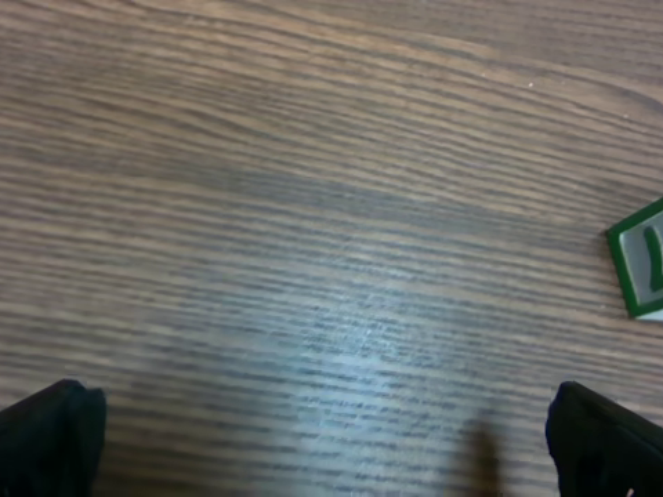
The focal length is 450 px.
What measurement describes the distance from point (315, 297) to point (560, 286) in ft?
0.244

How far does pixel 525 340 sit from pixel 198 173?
0.341ft

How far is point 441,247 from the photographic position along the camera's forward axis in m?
0.134

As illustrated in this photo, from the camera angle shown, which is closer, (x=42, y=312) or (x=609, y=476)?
(x=609, y=476)

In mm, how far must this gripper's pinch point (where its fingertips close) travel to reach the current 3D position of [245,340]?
25

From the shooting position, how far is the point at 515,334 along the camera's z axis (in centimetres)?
12.7

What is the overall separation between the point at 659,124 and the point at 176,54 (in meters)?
0.179

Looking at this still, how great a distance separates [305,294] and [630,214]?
0.114 meters

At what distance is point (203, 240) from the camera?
0.394ft

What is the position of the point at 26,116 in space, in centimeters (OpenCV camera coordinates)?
(-8.9, -3.8, 12.5)

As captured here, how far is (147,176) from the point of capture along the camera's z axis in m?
0.125

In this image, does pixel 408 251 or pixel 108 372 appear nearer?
pixel 108 372

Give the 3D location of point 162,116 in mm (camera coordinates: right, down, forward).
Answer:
(-52, -40, 134)

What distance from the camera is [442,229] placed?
137 mm

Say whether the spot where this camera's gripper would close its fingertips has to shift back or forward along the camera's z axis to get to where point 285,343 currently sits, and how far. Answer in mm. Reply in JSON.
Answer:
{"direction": "forward", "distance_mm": 18}

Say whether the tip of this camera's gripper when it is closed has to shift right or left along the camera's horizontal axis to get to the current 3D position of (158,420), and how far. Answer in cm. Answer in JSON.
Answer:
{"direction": "left", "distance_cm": 3.4}

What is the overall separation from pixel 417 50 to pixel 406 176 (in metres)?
0.058

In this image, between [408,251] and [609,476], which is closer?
[609,476]

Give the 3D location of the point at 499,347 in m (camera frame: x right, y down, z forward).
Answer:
(0.046, 0.027, 0.124)

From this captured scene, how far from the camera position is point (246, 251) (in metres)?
0.121

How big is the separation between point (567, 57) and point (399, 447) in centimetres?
16.4

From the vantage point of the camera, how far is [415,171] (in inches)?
5.67

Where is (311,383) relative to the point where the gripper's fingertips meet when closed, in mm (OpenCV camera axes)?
(1, -1, 15)

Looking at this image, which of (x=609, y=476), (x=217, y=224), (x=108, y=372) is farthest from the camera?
(x=217, y=224)

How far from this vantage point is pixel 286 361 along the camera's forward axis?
0.111 m

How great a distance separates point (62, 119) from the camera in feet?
0.417

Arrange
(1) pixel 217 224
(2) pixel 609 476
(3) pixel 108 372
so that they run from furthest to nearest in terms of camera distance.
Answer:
(1) pixel 217 224 → (3) pixel 108 372 → (2) pixel 609 476
